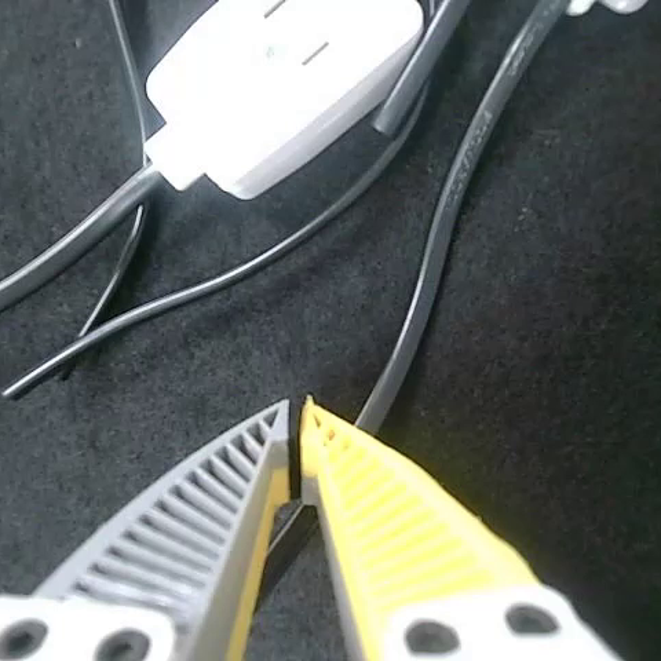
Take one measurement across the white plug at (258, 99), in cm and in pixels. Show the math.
Real size ~ 4.4 cm
Edges: (150, 99), (383, 99)
Size in pixels = 383 - 150 = 233 px
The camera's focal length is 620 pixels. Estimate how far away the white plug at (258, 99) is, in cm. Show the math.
Depth = focal length * real size / size in pixels = 620 * 4.4 / 233 = 11.7 cm
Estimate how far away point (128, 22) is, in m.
0.143
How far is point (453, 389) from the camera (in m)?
0.128
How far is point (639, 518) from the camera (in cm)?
12.1
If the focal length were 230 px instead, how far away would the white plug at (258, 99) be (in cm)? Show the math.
Depth = focal length * real size / size in pixels = 230 * 4.4 / 233 = 4.3 cm
